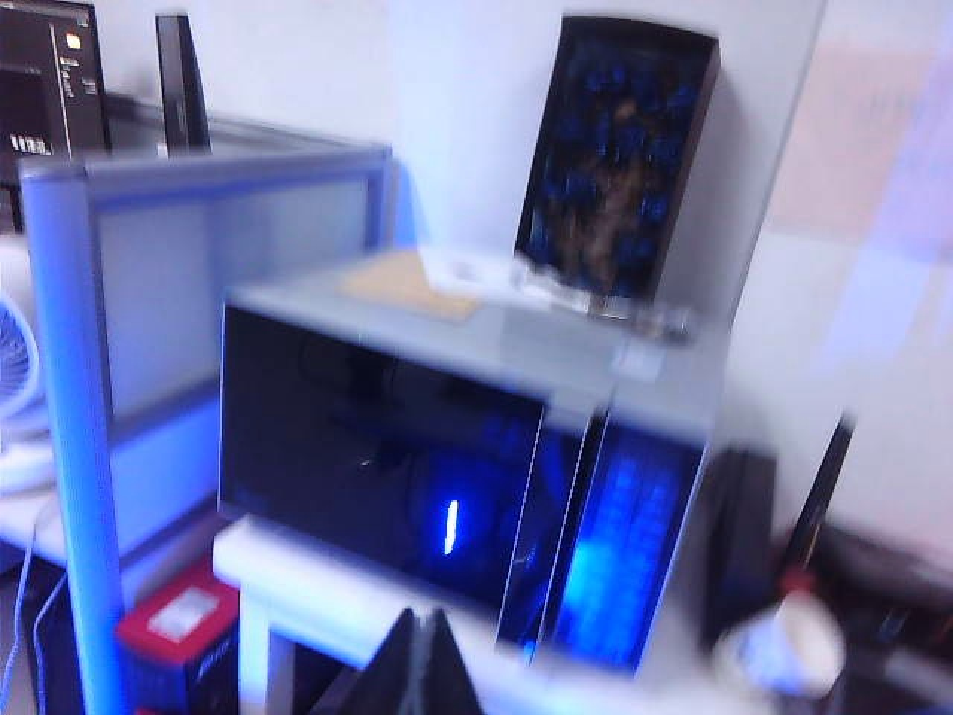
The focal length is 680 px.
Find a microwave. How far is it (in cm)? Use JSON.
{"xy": [508, 455], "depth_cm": 57.4}
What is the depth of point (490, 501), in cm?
59.6
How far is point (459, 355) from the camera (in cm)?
58.9
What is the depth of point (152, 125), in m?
1.304
